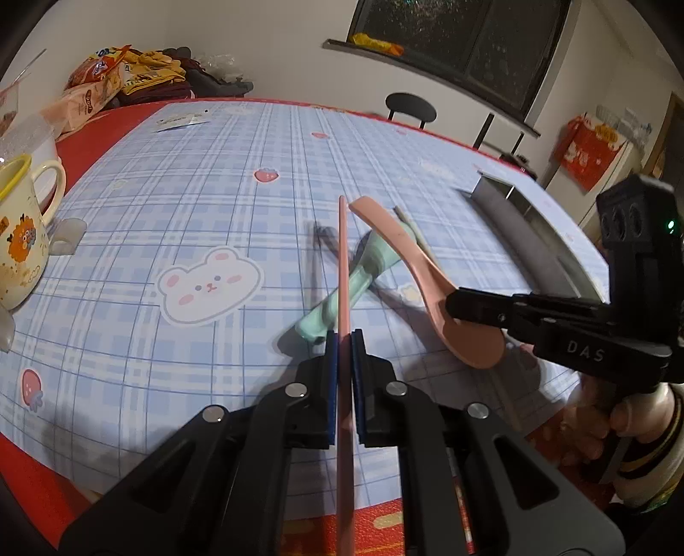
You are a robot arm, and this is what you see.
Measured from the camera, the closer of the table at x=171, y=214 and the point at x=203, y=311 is the point at x=203, y=311.
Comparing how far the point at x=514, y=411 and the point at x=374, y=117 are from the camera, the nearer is the point at x=514, y=411.
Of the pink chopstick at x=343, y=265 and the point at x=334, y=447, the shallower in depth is the point at x=334, y=447.
